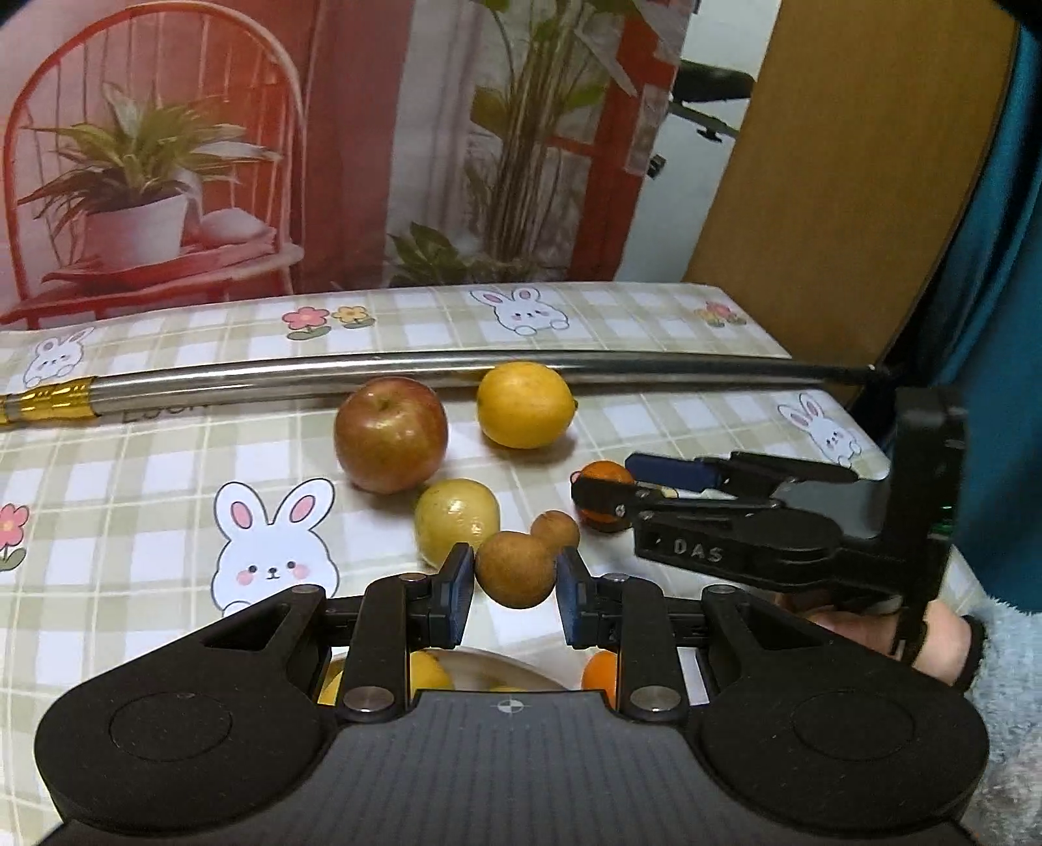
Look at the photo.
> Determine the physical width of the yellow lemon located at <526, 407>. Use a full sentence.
The yellow lemon located at <526, 407> measures 6.3 cm across.
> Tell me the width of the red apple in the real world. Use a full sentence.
The breadth of the red apple is about 6.1 cm.
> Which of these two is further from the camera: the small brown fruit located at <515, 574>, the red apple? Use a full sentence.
Of the two, the small brown fruit located at <515, 574> and the red apple, the farther is the red apple.
